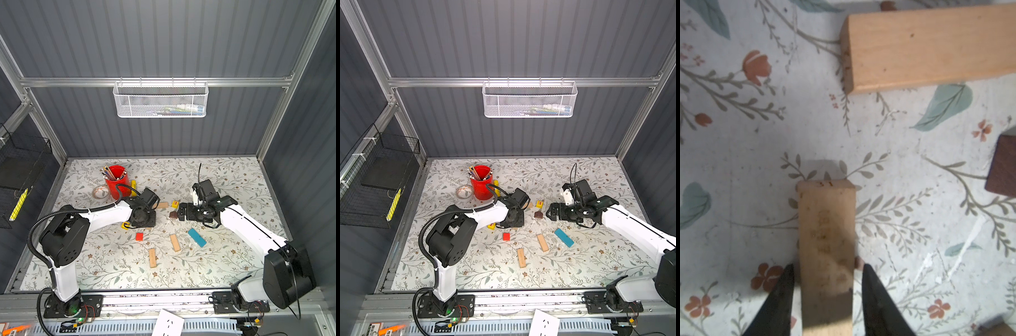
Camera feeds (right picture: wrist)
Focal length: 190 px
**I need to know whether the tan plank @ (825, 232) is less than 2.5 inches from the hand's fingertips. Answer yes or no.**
yes

